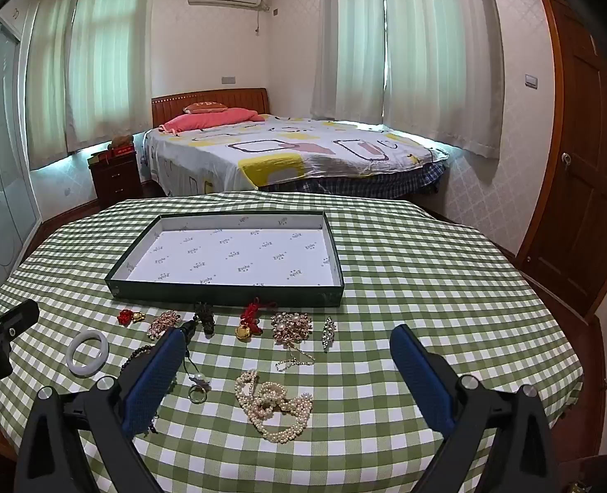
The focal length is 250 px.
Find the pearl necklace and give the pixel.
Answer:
(271, 405)

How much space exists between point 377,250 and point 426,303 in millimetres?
138

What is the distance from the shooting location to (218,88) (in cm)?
232.8

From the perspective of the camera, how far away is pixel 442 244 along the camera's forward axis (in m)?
0.466

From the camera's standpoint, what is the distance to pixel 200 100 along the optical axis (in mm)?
2207

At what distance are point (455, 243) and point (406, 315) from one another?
0.902 ft

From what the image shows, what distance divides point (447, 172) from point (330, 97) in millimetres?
1174

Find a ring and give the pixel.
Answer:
(197, 396)

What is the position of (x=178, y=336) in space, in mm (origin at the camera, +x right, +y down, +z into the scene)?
(-52, 38, 92)

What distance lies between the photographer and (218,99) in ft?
7.675

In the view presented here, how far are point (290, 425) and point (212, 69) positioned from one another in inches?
121.15

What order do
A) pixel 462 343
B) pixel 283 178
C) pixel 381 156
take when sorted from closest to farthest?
pixel 462 343 < pixel 283 178 < pixel 381 156

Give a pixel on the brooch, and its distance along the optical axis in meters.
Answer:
(291, 327), 0.267 meters

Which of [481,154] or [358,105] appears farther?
[358,105]

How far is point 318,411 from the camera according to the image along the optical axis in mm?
193

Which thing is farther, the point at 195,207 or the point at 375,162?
the point at 375,162

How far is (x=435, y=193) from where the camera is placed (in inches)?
64.35

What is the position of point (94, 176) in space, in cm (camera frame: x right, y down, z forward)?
(-176.8, -63.4, 155.5)

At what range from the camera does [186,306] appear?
0.973ft

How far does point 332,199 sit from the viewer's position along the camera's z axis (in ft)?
2.213
